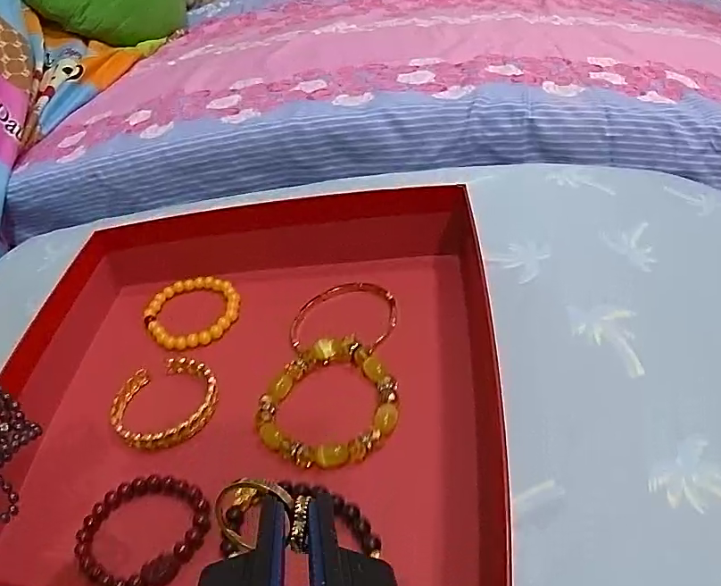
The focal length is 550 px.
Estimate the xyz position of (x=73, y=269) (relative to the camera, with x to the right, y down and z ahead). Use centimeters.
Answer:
(-17.6, -1.9, 31.1)

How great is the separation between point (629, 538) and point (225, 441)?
0.19m

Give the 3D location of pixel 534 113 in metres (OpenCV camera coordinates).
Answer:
(0.147, -0.154, 0.434)

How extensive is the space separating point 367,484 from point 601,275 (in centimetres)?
18.6

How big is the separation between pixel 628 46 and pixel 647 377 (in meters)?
0.51

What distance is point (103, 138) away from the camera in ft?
1.77

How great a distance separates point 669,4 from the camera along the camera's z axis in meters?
0.82

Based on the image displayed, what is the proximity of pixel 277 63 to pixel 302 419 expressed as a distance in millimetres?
510

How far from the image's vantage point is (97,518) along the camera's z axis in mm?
218

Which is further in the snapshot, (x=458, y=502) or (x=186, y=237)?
(x=186, y=237)

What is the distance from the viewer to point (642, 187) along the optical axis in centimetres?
37.7

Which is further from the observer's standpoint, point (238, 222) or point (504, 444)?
point (238, 222)

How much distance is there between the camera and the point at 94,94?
2.315ft

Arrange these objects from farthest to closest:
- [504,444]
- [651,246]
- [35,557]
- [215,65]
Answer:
[215,65] → [651,246] → [35,557] → [504,444]

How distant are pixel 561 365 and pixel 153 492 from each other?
0.20 m

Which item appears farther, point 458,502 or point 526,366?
point 526,366

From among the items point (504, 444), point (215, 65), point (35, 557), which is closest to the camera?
point (504, 444)

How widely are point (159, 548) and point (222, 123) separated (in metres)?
0.40

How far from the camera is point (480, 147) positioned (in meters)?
0.45

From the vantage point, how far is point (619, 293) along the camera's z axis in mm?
289

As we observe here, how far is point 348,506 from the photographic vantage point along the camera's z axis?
0.21 metres

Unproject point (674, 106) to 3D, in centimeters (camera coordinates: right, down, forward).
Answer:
(28.4, -17.7, 42.3)

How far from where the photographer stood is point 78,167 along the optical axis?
50.4 centimetres
